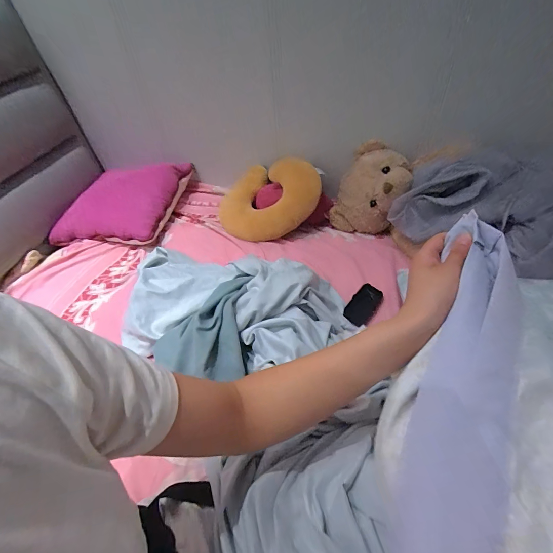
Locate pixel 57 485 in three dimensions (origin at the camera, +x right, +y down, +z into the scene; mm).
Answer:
(-123, 117, 171)

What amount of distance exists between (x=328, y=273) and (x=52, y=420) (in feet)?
2.443

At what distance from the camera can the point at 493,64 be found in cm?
69.3

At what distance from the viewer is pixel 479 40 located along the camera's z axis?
2.150ft

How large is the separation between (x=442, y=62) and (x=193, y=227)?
0.759 metres

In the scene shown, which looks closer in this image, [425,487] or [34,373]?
[34,373]

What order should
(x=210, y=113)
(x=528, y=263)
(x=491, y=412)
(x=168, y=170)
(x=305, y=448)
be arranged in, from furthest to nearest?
(x=168, y=170) > (x=210, y=113) > (x=528, y=263) > (x=305, y=448) > (x=491, y=412)

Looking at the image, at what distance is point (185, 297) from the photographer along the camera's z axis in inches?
25.20

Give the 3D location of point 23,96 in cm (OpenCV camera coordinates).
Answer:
(-72.5, -51.6, 87.7)

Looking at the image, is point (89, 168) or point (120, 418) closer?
point (120, 418)

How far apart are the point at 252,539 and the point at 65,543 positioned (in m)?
0.241

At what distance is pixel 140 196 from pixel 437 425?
0.919m

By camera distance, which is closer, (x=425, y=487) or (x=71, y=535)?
(x=71, y=535)

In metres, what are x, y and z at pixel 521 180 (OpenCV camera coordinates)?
(0.560, -0.220, 0.699)

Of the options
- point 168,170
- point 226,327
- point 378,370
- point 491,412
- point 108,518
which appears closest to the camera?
point 108,518

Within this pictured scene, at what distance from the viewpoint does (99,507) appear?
0.192 m

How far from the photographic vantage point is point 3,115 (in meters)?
0.897

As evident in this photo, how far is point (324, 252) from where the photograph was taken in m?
0.852

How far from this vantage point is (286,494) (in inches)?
14.21

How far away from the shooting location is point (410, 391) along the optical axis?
29.5 centimetres

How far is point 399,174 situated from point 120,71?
741mm

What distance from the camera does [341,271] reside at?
0.858 meters

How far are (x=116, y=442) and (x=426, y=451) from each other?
0.256 meters
